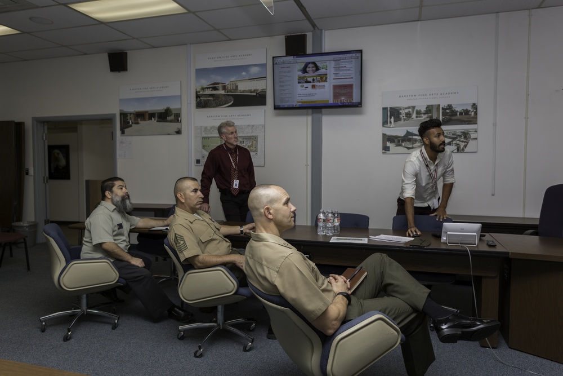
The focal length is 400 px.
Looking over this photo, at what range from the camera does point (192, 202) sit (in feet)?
10.3

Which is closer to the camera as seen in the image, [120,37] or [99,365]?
[99,365]

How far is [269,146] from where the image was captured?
5.58m

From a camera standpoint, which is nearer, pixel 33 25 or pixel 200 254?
pixel 200 254

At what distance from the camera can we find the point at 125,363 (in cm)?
270

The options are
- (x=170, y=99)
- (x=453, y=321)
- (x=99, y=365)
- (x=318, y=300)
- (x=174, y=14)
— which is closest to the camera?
(x=318, y=300)

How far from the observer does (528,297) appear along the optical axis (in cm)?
274

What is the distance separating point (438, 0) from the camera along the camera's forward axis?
14.2 ft

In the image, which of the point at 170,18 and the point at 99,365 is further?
the point at 170,18

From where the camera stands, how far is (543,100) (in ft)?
15.0

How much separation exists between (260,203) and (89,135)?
26.2 ft

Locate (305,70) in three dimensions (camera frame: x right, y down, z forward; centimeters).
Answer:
(32, -153, 522)

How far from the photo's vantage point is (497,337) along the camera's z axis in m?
2.85

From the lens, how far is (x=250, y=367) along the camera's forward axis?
263 centimetres

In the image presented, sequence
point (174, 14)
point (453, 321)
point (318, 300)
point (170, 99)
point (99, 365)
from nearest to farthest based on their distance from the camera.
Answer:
point (318, 300) < point (453, 321) < point (99, 365) < point (174, 14) < point (170, 99)

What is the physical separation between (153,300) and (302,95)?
10.4ft

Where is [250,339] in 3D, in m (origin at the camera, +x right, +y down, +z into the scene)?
(-0.22, 1.09, 2.91)

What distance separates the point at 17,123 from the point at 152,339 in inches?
215

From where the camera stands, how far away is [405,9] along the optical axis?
4.57 meters

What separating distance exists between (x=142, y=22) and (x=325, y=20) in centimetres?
226

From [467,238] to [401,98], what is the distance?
2594 millimetres

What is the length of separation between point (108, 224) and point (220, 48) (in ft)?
11.0

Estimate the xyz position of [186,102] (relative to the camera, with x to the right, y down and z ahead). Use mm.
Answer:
(-1393, -1248, 5910)
